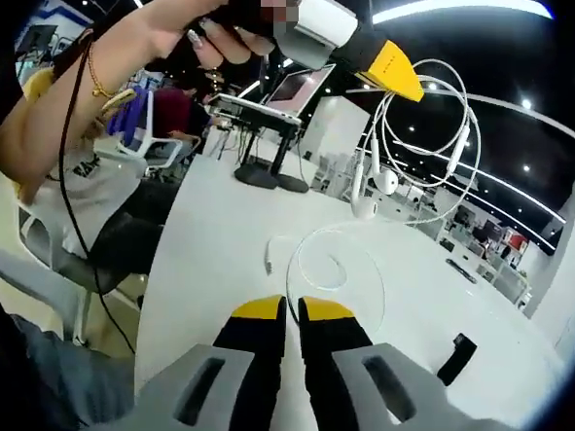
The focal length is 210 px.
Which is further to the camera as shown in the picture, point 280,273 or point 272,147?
point 272,147

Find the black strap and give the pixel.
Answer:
(455, 359)

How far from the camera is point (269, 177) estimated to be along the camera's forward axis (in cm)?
45.0

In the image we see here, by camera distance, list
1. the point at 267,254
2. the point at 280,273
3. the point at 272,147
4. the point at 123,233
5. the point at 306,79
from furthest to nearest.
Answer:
the point at 272,147 → the point at 306,79 → the point at 123,233 → the point at 267,254 → the point at 280,273

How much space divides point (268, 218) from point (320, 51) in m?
0.228

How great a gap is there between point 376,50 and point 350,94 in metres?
5.428

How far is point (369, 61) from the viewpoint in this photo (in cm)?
8.5

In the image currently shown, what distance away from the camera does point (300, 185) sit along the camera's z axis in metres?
0.555

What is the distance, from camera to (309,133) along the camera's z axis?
489.9 centimetres

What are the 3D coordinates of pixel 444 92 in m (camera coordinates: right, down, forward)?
(2.398, -1.866, 2.036)

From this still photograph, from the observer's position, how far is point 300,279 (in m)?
0.184

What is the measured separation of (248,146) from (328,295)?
161.2 centimetres

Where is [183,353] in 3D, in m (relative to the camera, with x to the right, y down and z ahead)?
(-0.050, 0.067, 0.073)

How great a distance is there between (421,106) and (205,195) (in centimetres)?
448.3

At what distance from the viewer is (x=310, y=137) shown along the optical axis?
4.843 metres

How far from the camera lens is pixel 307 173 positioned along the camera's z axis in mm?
2280

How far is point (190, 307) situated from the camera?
0.337 feet

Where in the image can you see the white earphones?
(422, 153)

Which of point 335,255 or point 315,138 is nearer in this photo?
point 335,255
